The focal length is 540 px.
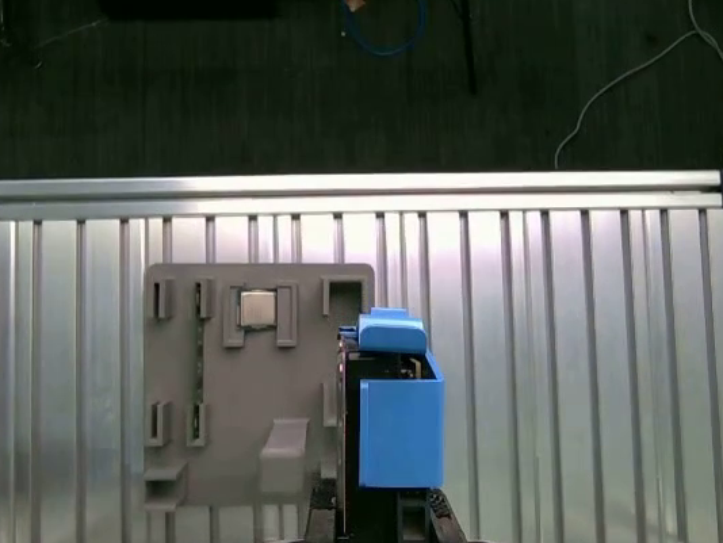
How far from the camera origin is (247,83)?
1319mm

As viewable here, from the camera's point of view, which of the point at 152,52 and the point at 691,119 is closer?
the point at 152,52

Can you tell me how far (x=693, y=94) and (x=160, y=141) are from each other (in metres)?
1.38

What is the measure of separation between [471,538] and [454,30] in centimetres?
124.2

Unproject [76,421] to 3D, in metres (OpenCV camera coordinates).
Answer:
(-0.256, 0.135, 0.470)

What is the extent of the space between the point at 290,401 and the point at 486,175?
28.0 cm

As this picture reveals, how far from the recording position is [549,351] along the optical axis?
50.7 cm

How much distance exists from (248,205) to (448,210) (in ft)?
0.62

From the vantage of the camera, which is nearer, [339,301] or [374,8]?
[339,301]

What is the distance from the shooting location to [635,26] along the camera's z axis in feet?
4.67

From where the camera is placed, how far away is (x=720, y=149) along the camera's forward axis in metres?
1.42

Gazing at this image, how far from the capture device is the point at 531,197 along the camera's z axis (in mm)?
517

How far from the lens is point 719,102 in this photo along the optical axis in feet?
4.68

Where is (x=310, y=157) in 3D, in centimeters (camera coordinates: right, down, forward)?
(-12.5, -27.9, 131.8)

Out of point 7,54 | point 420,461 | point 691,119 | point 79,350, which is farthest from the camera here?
point 691,119

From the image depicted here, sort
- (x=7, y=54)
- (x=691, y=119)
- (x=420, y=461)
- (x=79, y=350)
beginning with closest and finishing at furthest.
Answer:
1. (x=420, y=461)
2. (x=79, y=350)
3. (x=7, y=54)
4. (x=691, y=119)

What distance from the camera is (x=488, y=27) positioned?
1.39m

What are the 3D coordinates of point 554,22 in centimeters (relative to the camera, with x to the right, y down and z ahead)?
(50.2, -64.8, 140.5)

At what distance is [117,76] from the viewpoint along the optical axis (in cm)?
129.8

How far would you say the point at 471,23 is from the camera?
1383mm

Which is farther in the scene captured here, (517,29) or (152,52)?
(517,29)

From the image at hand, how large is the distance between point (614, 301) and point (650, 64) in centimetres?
118.9
